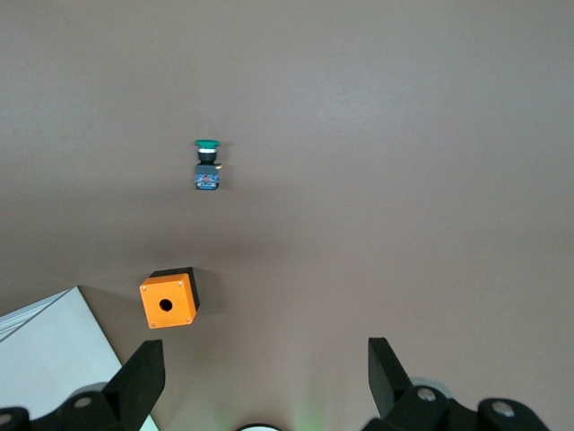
Question: How far in the gripper's pointing direction does the orange box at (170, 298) lie beyond the fingertips, in mm?
Answer: 391 mm or so.

Question: Is the orange box positioned to the left or right of the gripper in this frame?
Answer: Looks like left.

